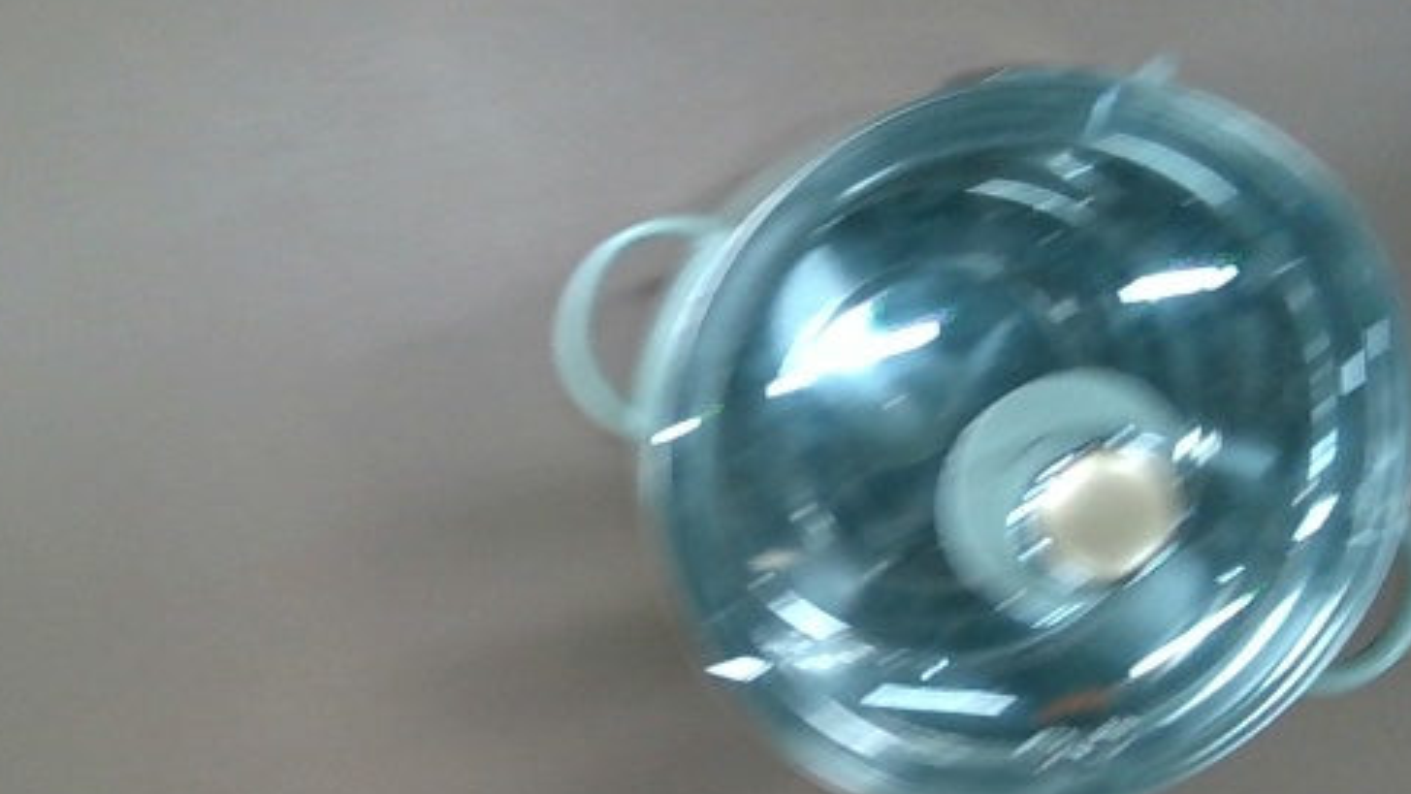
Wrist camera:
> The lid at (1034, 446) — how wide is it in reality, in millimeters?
Width-wise, the lid at (1034, 446) comes in at 251 mm.
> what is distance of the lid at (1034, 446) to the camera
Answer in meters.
The lid at (1034, 446) lies at roughly 0.322 m from the camera.
